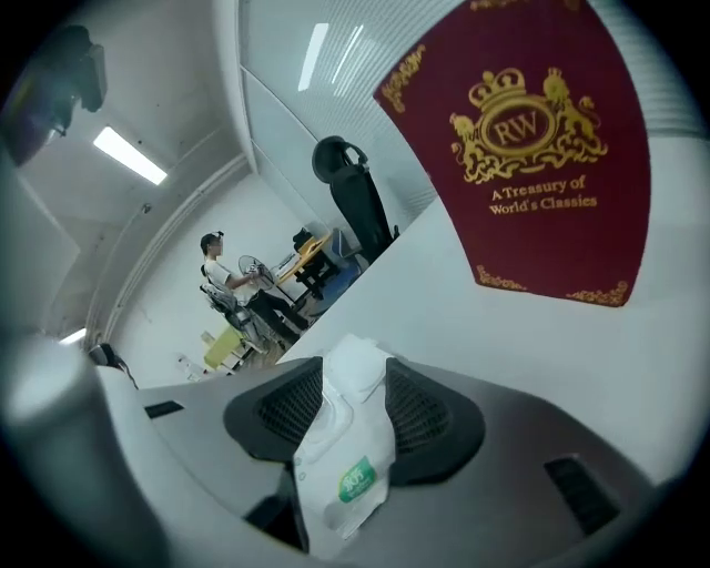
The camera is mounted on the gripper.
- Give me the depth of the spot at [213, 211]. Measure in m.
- Its depth is about 2.51 m.
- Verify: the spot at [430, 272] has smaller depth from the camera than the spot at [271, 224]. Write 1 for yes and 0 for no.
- 1
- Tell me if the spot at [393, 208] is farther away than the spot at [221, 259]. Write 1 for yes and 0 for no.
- 0
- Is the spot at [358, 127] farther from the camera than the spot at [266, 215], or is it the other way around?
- I'd go with the spot at [266, 215].
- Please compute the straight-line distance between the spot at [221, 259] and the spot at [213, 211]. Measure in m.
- Around 0.94 m.
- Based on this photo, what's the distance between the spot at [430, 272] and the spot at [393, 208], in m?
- They're about 0.82 m apart.
